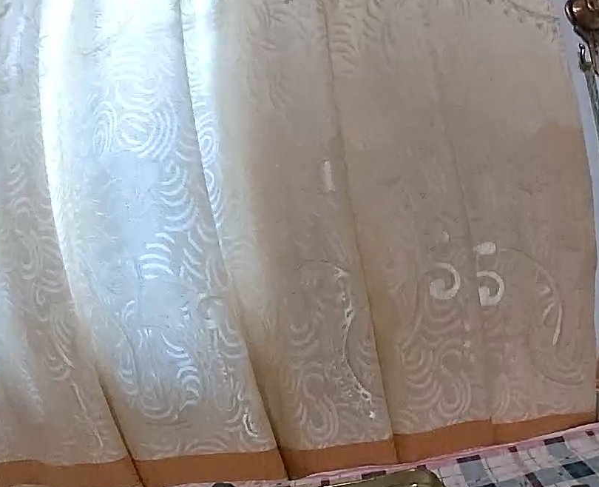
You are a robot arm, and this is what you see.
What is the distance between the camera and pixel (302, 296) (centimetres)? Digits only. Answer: 36.5
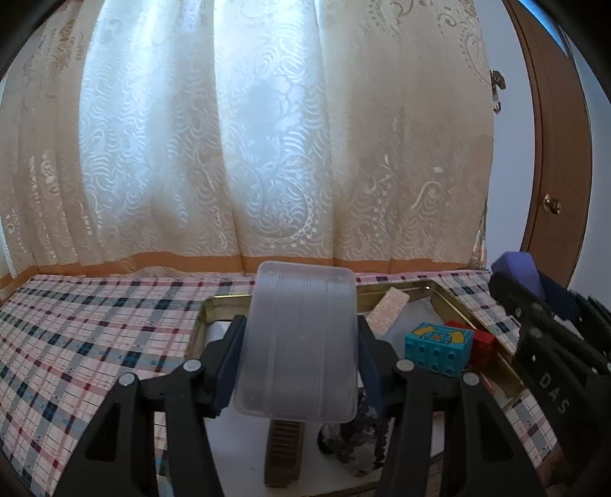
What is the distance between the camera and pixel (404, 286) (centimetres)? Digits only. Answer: 27.6
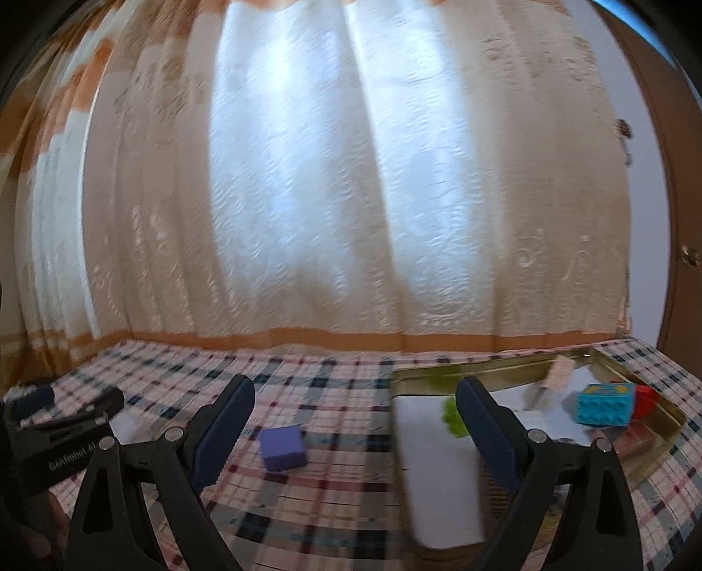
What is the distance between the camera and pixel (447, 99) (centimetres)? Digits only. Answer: 27.7
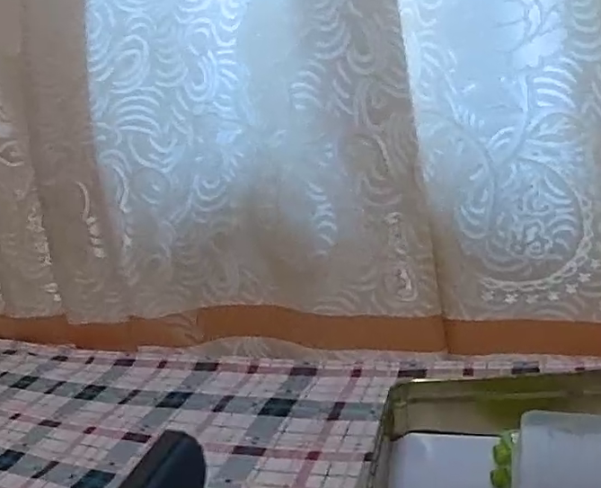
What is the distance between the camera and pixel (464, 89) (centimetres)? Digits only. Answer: 36.1
